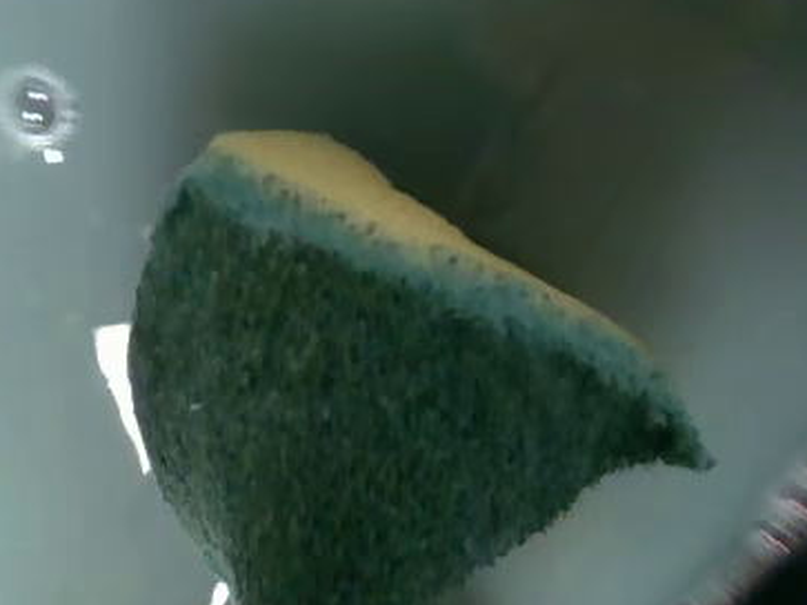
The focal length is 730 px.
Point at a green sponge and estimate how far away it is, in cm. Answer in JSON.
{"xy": [394, 399], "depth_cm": 6.6}
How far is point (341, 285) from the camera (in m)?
0.07
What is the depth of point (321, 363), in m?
0.07
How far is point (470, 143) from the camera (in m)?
0.09
